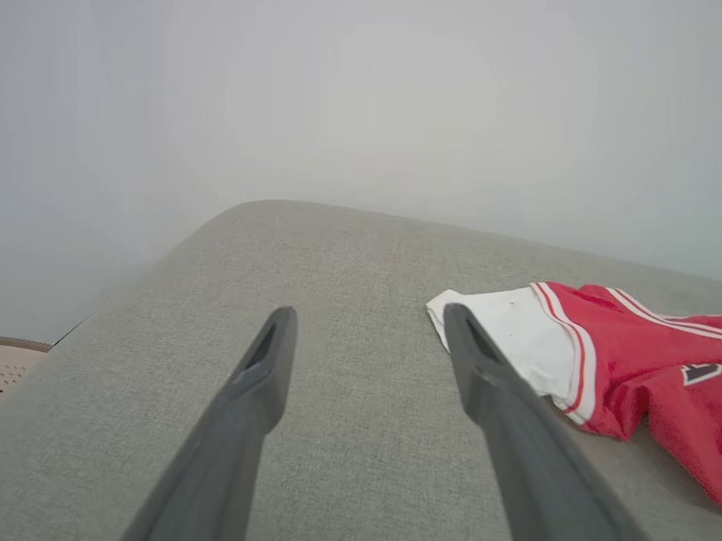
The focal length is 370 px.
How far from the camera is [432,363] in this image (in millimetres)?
277

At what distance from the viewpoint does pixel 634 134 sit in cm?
52.7

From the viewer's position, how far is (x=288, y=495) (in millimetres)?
215

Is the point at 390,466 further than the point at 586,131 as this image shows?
No

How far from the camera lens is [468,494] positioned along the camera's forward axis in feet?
0.703

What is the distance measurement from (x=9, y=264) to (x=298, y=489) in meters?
0.624

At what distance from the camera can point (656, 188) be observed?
0.568m

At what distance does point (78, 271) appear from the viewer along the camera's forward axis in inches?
27.37

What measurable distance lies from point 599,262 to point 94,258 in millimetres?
839

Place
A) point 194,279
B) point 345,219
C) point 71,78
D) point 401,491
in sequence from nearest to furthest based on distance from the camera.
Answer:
point 401,491 < point 194,279 < point 345,219 < point 71,78

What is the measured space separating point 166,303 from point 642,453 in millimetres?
373

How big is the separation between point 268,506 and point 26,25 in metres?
0.686

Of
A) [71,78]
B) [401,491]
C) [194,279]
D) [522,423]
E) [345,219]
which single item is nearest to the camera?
[522,423]

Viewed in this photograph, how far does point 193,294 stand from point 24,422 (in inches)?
5.60

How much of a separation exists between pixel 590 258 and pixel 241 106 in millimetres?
535

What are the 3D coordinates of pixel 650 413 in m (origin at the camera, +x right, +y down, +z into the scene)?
(0.188, 0.094, 0.230)

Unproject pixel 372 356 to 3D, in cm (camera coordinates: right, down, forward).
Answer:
(0.9, 6.5, 28.1)

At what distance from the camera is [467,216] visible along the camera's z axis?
631 mm

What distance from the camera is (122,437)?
231 millimetres

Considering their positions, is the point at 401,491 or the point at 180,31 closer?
the point at 401,491

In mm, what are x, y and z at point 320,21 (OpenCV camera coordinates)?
(-55, -342, 491)

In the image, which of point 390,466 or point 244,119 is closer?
point 390,466

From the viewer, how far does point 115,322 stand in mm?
304
